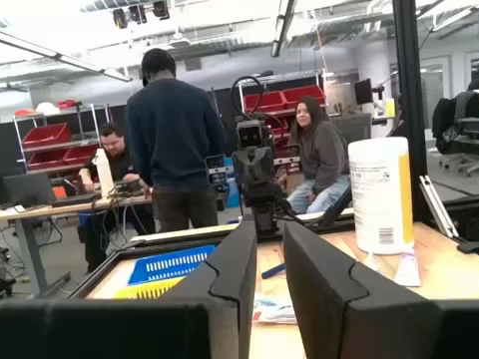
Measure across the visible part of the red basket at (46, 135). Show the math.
Physical size ~ 53.8 cm
Edge pixels: (23, 139), (68, 132)
Apparent size = sqrt((68 - 23)**2 + (139 - 132)**2) = 46 px
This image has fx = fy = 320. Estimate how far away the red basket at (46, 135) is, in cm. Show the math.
Depth = focal length * physical size / apparent size = 320 * 53.8 / 46 = 374.3 cm
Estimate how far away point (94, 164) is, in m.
2.51
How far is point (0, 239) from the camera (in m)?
3.07
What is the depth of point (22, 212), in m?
2.10
